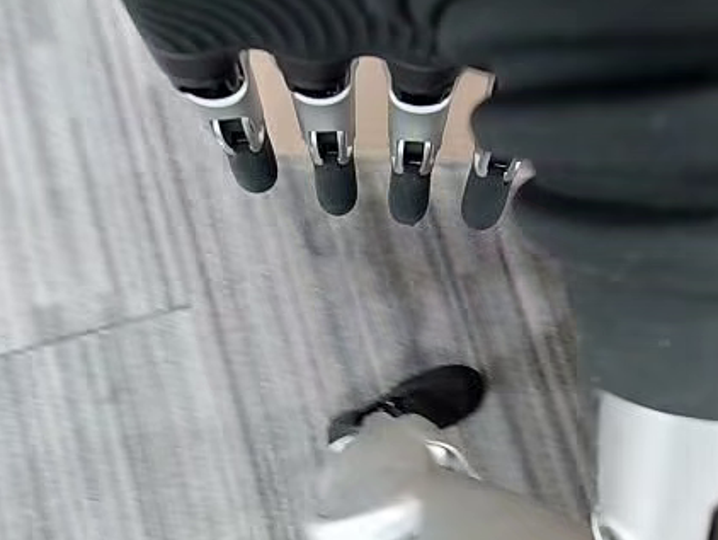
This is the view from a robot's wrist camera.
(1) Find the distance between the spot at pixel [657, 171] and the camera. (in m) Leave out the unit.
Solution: 0.053
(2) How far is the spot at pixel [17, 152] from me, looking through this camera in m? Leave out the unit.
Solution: 0.666
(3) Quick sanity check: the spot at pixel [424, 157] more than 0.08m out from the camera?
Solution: Yes.
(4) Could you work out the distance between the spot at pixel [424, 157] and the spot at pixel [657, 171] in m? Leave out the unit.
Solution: 0.123
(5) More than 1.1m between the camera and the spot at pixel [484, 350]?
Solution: No.
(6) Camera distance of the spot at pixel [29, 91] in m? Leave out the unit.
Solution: 0.687
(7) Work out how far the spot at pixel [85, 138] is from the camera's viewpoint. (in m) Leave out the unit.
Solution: 0.670
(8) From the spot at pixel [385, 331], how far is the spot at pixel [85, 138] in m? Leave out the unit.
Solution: 0.422
